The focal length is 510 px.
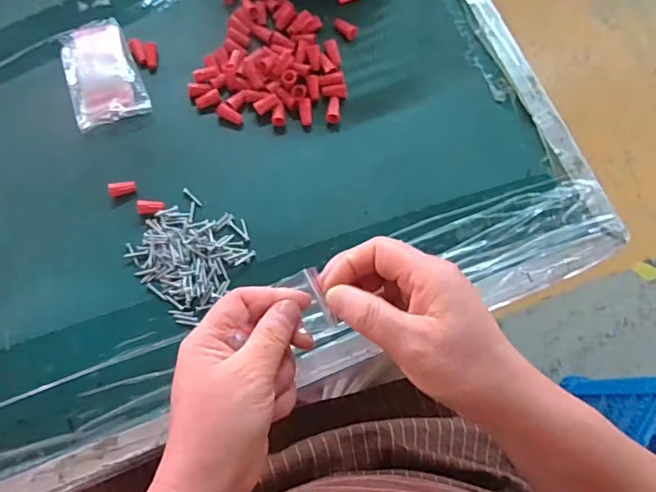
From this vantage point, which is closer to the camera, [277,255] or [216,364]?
[216,364]

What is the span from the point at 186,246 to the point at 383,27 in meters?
0.287

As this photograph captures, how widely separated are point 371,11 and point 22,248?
393mm

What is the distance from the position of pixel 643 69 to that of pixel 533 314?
0.674 m

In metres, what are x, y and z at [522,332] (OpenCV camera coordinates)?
(0.449, 0.203, 1.238)

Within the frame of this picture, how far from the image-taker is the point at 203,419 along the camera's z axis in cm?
26.2

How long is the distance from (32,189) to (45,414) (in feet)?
0.631

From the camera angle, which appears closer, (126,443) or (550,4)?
(126,443)

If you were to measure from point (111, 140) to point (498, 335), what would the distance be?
1.172 feet

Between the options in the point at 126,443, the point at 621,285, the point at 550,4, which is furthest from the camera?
the point at 550,4

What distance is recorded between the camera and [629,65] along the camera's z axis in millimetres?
1356

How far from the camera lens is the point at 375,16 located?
1.684ft

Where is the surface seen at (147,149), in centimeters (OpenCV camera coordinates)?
(-16.2, -8.6, 44.5)

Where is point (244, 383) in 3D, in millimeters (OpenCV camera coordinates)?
(-46, 74, 272)

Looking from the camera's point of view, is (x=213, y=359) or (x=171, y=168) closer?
(x=213, y=359)

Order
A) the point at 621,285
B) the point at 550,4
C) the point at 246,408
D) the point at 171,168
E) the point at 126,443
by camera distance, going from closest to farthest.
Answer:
the point at 246,408
the point at 126,443
the point at 171,168
the point at 621,285
the point at 550,4

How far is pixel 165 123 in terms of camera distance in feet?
1.491

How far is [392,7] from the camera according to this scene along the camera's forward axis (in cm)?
51.6

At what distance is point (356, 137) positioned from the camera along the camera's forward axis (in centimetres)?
46.8

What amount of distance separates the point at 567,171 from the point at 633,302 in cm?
96.3

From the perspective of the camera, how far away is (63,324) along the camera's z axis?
397mm

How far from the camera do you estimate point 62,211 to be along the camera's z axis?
16.78 inches

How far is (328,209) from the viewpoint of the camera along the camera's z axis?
0.444m
